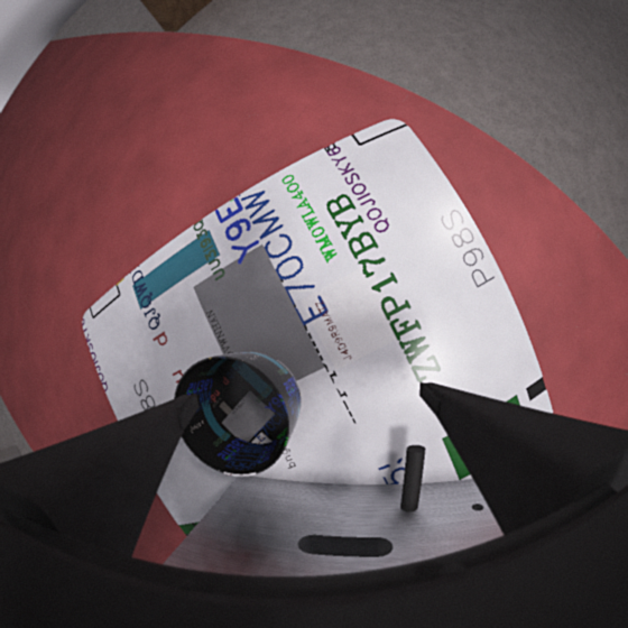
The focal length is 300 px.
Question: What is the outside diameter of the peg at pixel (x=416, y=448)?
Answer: about 1 cm

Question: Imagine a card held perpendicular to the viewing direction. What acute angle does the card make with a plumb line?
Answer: about 81°

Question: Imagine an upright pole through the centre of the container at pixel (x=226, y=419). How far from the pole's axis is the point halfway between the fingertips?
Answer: about 6 cm

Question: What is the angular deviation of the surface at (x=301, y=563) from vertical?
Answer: about 0°

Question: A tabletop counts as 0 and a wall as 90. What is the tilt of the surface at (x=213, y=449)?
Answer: about 87°

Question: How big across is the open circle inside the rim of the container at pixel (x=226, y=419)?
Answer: about 7 cm

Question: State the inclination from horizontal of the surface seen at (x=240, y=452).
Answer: about 86°

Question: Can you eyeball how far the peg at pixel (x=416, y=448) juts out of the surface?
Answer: about 4 cm

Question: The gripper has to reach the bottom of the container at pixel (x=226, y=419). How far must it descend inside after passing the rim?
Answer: about 4 cm

